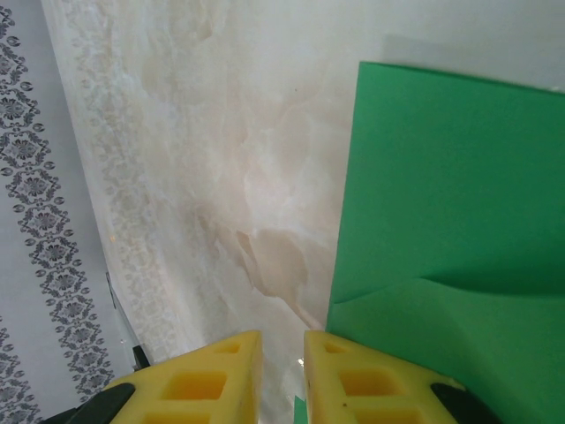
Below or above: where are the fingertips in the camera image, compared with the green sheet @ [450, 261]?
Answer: below
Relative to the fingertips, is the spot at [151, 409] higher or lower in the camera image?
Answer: lower
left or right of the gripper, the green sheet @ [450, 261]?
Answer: right
